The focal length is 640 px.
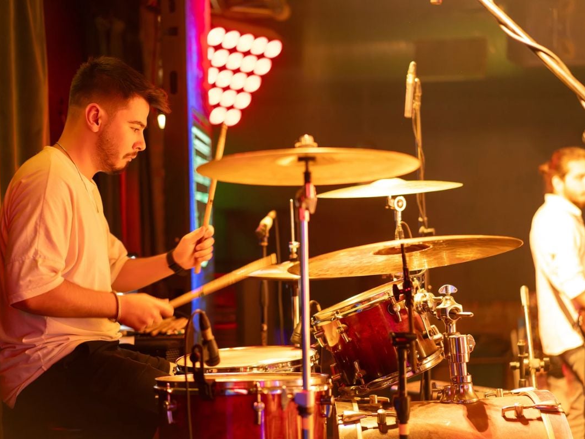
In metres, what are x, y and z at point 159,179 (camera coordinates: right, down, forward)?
(-0.80, -0.24, 3.85)

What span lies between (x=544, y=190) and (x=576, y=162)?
0.26 m

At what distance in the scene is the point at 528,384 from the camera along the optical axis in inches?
153

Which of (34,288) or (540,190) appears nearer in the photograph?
(34,288)

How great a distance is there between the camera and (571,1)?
4.22 m

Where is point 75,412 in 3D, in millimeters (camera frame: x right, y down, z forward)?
(-634, 566, 1870)

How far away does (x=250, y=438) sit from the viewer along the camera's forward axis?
1674mm

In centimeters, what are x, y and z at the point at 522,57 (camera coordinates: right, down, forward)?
(149, -105, 418)

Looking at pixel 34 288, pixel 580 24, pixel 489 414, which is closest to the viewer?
pixel 34 288

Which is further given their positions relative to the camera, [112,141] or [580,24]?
[580,24]

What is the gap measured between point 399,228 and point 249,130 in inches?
71.8

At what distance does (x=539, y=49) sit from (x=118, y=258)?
172 cm

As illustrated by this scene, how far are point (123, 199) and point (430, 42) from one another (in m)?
2.20

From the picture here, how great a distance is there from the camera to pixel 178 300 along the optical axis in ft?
6.84

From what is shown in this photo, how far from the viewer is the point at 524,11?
4205 mm

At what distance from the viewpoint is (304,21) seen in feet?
13.7

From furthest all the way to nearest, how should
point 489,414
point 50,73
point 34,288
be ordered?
point 50,73, point 489,414, point 34,288

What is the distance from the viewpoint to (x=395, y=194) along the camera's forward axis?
2781 millimetres

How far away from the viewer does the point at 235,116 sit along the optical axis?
4.15 m

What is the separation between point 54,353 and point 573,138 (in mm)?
3566

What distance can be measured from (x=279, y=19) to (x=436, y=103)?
3.79 ft

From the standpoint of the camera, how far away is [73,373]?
6.10 feet

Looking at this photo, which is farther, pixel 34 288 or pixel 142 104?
pixel 142 104
